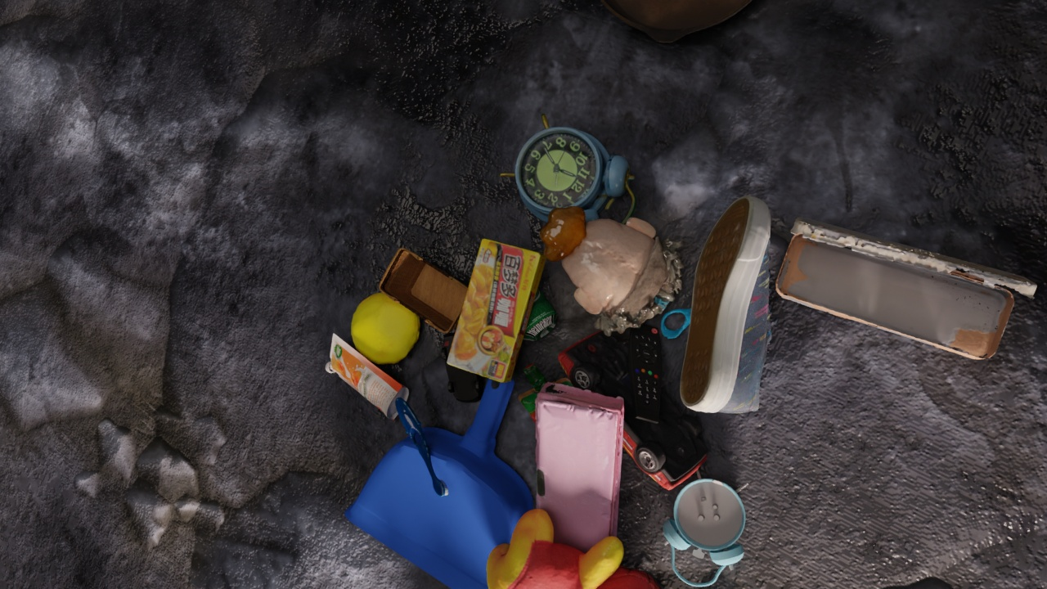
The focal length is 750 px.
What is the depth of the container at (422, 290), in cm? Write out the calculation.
Opposite edges: (387, 267), (460, 313)
Physical span ≈ 10.6 cm
Span in pixels = √((460 - 387)² + (313 - 267)²) = 86 px
Distance = focal length × physical span / span in pixels = 750 × 10.6 / 86 = 92.4 cm
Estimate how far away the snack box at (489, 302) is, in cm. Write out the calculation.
Opposite edges: (514, 245), (477, 375)
Physical span ≈ 15.4 cm
Span in pixels = √((514 - 477)² + (375 - 245)²) = 135 px
Distance = focal length × physical span / span in pixels = 750 × 15.4 / 135 = 85.6 cm
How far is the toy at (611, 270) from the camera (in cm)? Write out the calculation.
Opposite edges: (545, 255), (678, 255)
Physical span ≈ 14.7 cm
Span in pixels = 678 - 545 = 133 px
Distance = focal length × physical span / span in pixels = 750 × 14.7 / 133 = 82.9 cm
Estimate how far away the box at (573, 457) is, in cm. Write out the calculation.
Opposite edges: (581, 389), (581, 550)
Physical span ≈ 17.2 cm
Span in pixels = 550 - 389 = 161 px
Distance = focal length × physical span / span in pixels = 750 × 17.2 / 161 = 80.1 cm
